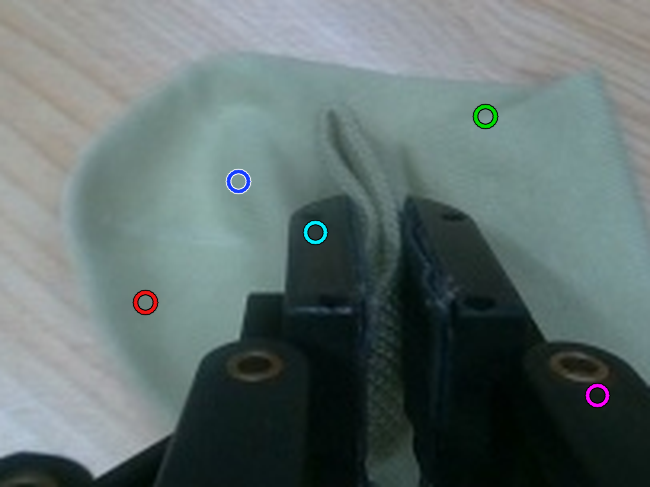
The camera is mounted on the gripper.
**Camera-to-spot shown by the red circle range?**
12.2 cm

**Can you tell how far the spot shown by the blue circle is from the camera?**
12.1 cm

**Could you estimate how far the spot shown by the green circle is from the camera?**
12.2 cm

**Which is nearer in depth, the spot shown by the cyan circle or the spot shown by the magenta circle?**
The spot shown by the magenta circle

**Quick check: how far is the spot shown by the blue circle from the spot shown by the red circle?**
2.7 cm

